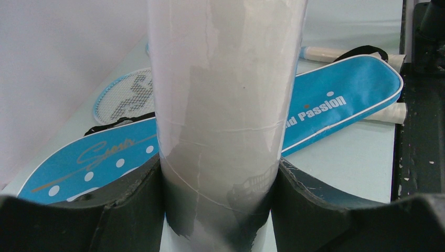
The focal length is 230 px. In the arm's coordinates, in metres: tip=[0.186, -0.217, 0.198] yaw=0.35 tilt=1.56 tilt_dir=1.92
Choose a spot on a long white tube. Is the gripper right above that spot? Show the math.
Long white tube: pixel (226, 105)
Spot straight below the gripper: (267, 227)
Error right in the image ~ 0.025 m, ignoring height (the point only appears left of the landing spot because of the viewpoint)
Error up in the image ~ -0.026 m, ignoring height (the point only appears above the landing spot because of the viewpoint)
Image right, in the arm's axes = (cos(yaw), sin(yaw)) = (cos(0.35), sin(0.35)) = (0.939, 0.343)
Image up, in the arm's axes = (-sin(yaw), cos(yaw)) = (-0.343, 0.939)
Move = error right * image right + error up * image up = 0.025 * (0.939, 0.343) + (-0.026) * (-0.343, 0.939) = (0.032, -0.016) m
New position = tip + move = (0.186, -0.217) + (0.032, -0.016) = (0.218, -0.233) m
Length of the move = sqrt(0.032**2 + (-0.016)**2) = 0.036 m
Lined up (within 0.02 m)? 0.036 >= 0.02, so no
